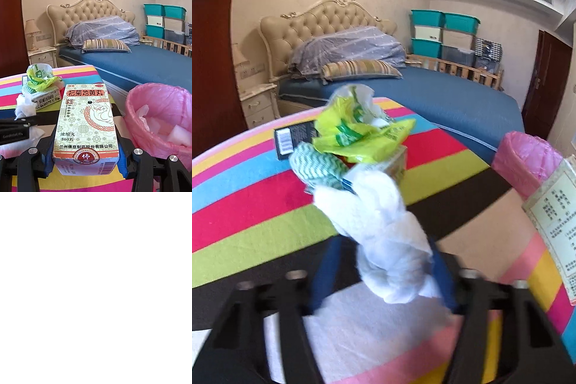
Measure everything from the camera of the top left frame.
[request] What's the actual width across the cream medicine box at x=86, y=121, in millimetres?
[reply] 50 mm
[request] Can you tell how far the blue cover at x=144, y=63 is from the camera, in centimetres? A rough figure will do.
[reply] 93 cm
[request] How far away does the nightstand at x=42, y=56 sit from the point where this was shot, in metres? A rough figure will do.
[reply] 1.57 m
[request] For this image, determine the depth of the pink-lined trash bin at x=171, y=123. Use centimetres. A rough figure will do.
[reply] 31 cm
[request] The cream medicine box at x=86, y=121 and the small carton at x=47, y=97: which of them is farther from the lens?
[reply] the small carton
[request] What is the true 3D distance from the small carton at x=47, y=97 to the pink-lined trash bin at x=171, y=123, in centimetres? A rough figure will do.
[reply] 37 cm
